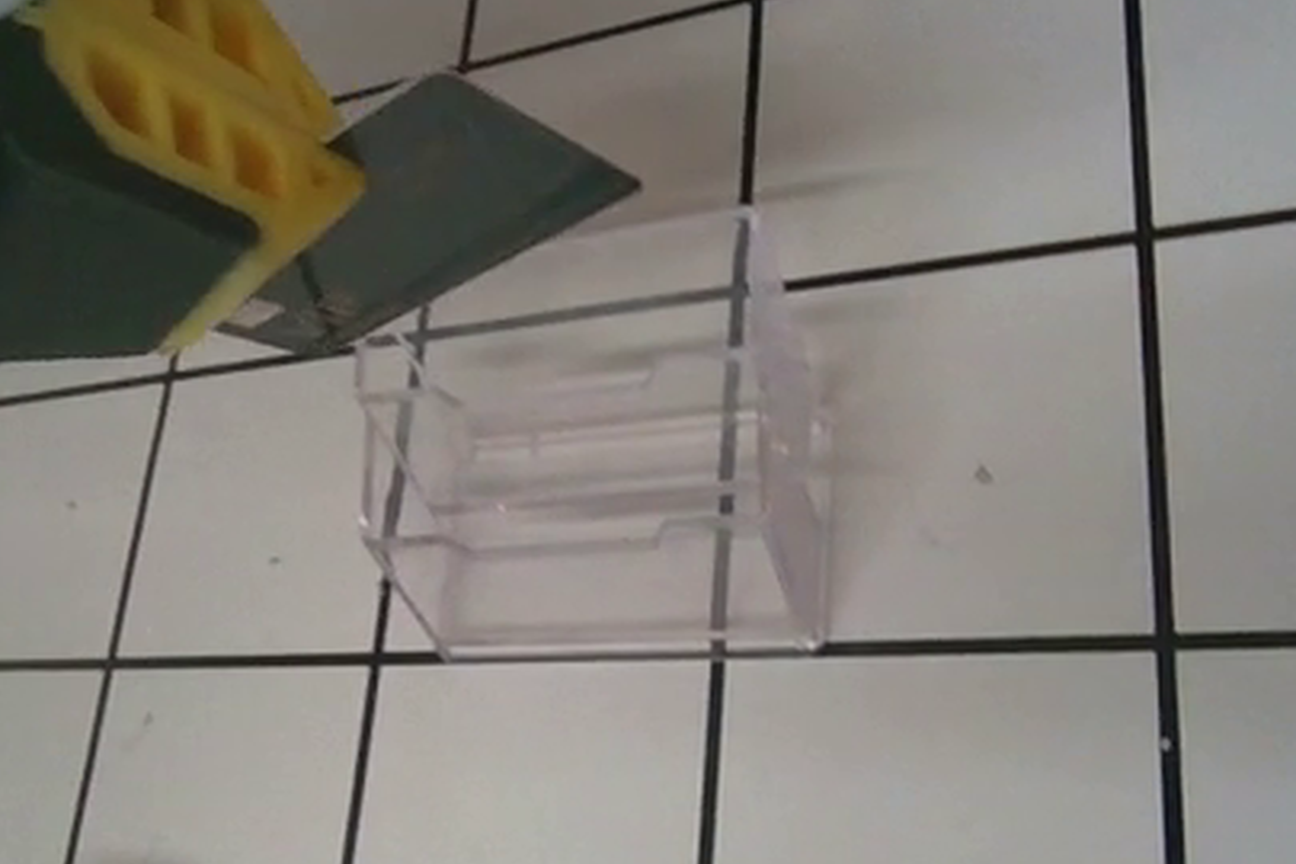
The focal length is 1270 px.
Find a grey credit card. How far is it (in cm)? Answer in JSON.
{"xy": [475, 184], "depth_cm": 22.5}
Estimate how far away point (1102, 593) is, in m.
0.28
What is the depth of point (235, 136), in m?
0.17
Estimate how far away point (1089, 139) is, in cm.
31.2
